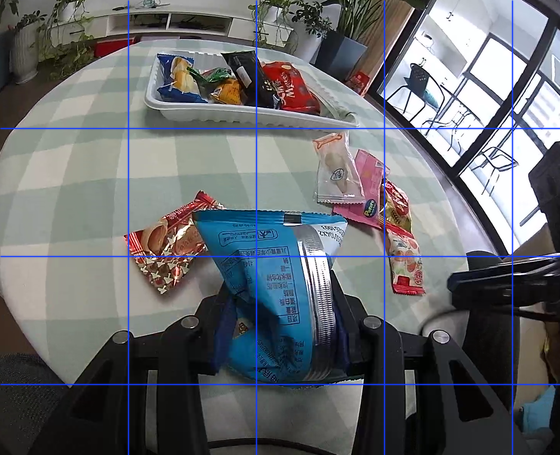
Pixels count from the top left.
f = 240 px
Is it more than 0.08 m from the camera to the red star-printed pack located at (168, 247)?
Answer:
Yes
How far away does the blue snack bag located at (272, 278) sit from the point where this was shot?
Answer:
I'd estimate 0.086 m.
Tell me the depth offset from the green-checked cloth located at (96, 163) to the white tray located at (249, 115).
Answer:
0.077 m.
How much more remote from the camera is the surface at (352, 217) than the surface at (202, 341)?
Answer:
0.140 m, approximately.
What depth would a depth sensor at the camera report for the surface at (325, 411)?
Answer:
It's about 0.111 m away.
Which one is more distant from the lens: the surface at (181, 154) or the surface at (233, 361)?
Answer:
The surface at (181, 154), by depth.
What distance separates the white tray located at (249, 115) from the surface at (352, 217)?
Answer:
About 0.148 m, straight-line.
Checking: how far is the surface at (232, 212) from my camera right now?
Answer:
0.102 m or so.
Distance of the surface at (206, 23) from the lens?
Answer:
1.361 m.
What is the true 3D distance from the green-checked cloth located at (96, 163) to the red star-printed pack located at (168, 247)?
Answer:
About 0.115 m apart.
